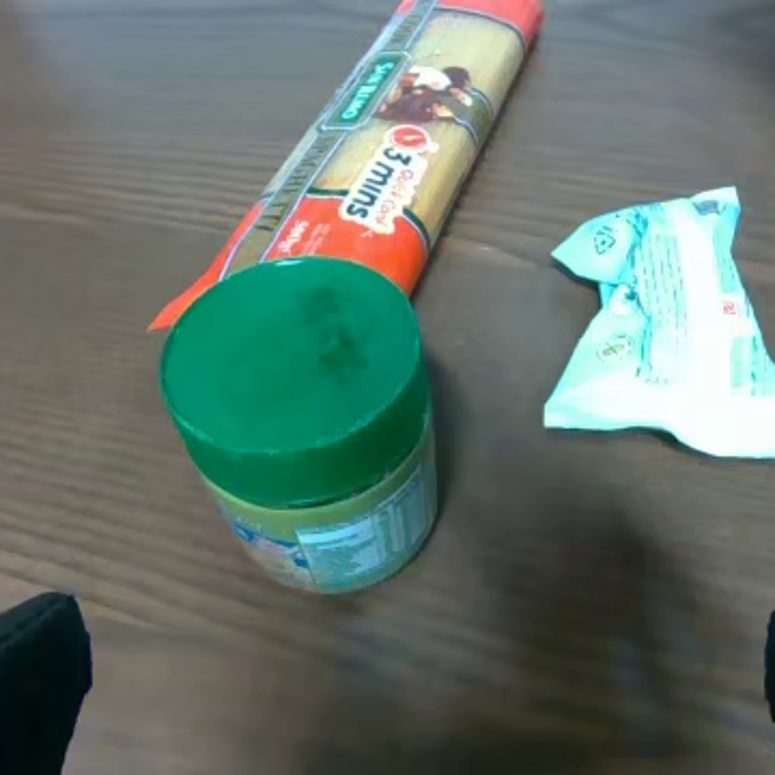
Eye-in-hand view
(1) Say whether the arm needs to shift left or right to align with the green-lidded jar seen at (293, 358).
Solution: To bring the tool in line with the green-lidded jar seen at (293, 358), nudge it left.
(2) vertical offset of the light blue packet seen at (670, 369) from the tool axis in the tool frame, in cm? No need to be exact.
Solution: The up/down offset of the light blue packet seen at (670, 369) from the tool axis, in gripper coordinates, is 2 centimeters down.
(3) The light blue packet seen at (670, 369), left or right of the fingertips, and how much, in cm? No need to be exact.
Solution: The side offset from the fingertips to the light blue packet seen at (670, 369) works out to 8 centimeters to the right.
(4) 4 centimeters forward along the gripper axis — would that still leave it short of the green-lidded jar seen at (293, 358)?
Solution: Yes.
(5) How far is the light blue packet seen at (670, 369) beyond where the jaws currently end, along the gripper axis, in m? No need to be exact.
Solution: The axial distance from the jaws to the light blue packet seen at (670, 369) is 0.13 meters.
